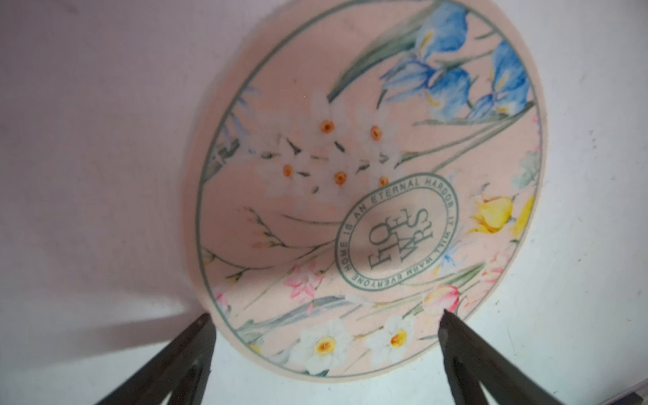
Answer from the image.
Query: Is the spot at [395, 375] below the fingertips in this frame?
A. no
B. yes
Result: B
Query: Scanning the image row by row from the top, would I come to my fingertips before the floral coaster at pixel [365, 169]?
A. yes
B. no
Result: B
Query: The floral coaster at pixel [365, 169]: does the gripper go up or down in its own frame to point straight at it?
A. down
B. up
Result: B
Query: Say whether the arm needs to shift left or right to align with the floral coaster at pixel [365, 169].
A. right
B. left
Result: A
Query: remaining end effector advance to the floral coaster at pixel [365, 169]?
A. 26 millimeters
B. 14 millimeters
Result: A
